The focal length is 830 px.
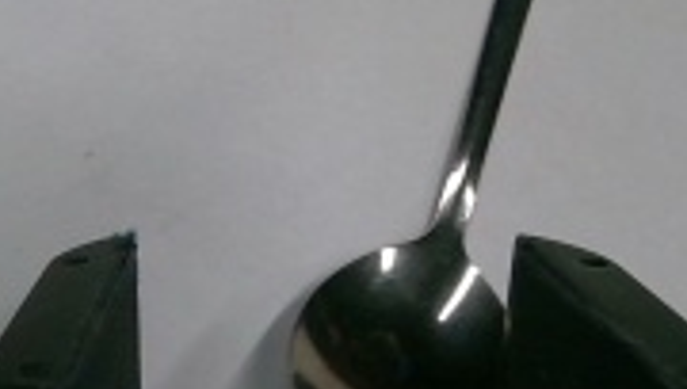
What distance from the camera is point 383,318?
4.35 inches

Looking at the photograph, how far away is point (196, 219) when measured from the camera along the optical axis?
13.2 centimetres

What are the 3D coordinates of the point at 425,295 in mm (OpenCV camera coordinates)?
(11, 14, 113)

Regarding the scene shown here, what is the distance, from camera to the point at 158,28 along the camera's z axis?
15.1 centimetres

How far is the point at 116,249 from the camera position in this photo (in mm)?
91

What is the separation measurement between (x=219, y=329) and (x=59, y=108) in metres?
0.048

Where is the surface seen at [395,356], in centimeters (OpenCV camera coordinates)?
(0.6, 2.1, 10.7)

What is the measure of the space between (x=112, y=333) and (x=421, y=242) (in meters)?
0.069

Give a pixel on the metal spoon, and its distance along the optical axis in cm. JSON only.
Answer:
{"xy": [429, 345], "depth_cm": 10.9}

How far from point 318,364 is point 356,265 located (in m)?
0.016

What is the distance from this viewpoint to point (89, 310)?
0.077 metres

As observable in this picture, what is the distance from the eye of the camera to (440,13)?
17.1cm

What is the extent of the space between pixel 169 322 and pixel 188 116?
0.039m

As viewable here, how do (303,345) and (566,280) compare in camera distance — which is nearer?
(566,280)

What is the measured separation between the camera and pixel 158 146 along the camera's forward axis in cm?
13.8

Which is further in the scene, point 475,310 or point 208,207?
point 208,207

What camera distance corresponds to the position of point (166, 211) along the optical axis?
0.132m

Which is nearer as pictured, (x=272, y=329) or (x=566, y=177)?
(x=272, y=329)
